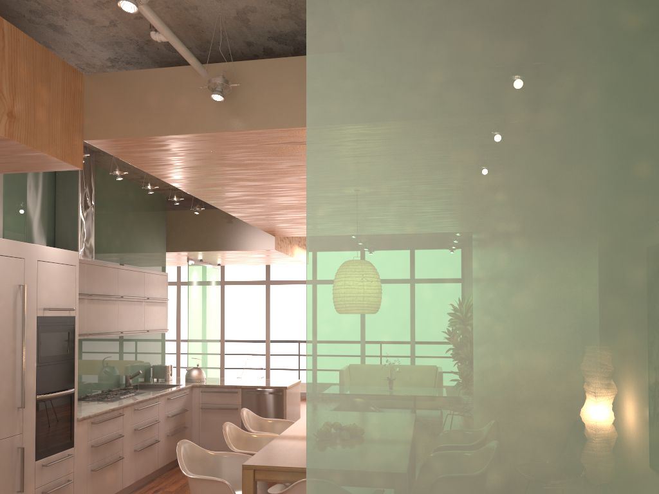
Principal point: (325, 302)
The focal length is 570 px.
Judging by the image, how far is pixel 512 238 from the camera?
1.92m

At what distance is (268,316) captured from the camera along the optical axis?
12.1 m

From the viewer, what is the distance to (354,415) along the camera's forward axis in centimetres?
200

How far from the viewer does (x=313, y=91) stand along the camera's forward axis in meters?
2.06

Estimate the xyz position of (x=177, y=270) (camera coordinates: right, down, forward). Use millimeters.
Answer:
(-3266, -699, 12531)

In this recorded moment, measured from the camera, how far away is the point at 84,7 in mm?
3036

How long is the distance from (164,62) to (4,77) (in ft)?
3.82

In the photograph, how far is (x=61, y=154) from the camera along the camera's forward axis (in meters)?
3.19

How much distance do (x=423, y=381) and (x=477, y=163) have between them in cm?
77

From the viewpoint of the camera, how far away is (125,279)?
20.0 feet

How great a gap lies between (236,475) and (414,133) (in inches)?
120

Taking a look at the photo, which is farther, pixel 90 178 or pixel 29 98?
pixel 90 178

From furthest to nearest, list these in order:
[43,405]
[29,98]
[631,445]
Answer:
[43,405] → [29,98] → [631,445]

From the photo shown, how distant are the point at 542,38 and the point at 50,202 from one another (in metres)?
4.90

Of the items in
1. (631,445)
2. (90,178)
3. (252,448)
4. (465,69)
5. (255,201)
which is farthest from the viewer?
(90,178)

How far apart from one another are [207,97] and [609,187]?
7.44 feet

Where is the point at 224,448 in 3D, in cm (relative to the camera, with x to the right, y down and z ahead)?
(-122, 177, 690)

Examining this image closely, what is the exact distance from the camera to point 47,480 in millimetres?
4342

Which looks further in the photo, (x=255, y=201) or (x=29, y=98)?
(x=255, y=201)

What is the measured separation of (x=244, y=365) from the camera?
1221cm

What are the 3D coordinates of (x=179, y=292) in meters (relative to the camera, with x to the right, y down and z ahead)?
(-3.22, -0.22, 12.51)

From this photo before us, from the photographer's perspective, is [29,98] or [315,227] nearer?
[315,227]

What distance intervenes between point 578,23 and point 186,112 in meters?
2.15
